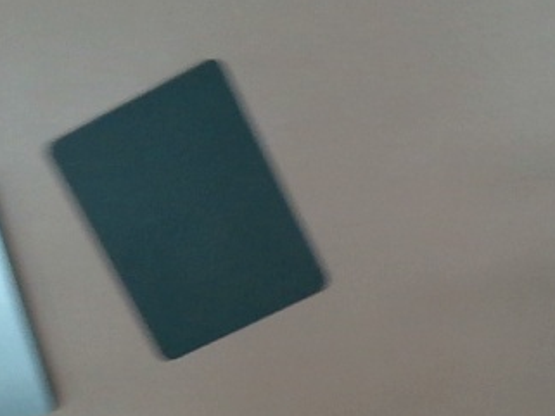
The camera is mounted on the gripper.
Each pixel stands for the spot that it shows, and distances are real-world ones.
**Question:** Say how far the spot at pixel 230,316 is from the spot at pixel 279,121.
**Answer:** approx. 16.9 cm

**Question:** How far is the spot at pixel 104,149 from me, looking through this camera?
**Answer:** approx. 56.9 cm

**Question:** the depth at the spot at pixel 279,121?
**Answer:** approx. 55.4 cm

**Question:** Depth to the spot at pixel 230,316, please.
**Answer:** approx. 57.4 cm

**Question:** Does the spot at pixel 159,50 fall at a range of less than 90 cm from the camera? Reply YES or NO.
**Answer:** YES

